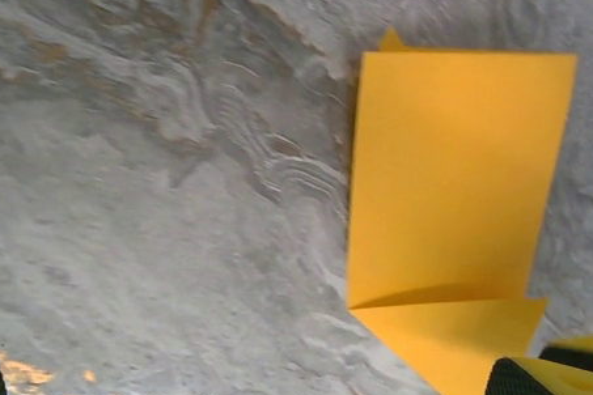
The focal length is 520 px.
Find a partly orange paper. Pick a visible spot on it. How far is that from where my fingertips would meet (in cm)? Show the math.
Where the fingertips would meet: pixel (244, 386), depth ≈ 9.3 cm
Partly orange paper: pixel (458, 127), depth ≈ 21.0 cm
Ahead = object depth − fingertip depth = 21.0 − 9.3 = 11.7 cm
Right of the fingertips ≈ 9.0 cm
Down from the fingertips ≈ -6.2 cm
Distance = √(ahead² + right² + down²) = √(11.7² + 9.0² + (-6.2)²) = 16.0 cm
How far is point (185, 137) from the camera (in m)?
0.159
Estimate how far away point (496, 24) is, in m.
0.228
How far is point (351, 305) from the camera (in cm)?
20.3
